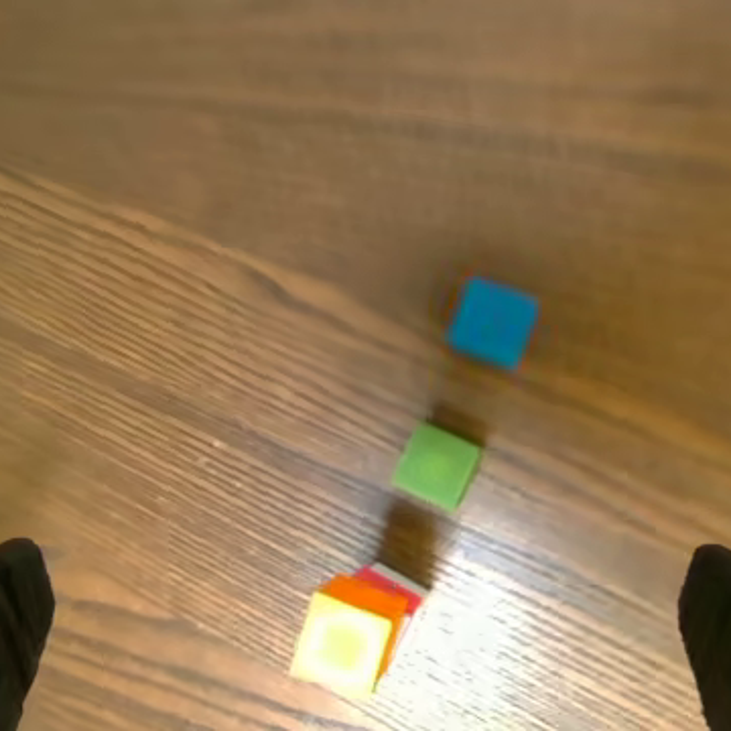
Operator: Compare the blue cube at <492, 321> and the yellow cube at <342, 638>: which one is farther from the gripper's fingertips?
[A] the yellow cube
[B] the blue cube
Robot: [B] the blue cube
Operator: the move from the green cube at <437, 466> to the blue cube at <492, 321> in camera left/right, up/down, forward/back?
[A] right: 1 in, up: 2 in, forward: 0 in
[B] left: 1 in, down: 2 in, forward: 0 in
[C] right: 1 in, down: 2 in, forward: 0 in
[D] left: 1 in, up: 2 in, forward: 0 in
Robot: [A] right: 1 in, up: 2 in, forward: 0 in
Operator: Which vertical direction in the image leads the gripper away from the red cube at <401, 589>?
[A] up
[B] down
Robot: [A] up
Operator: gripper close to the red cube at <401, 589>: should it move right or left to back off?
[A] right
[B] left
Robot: [B] left
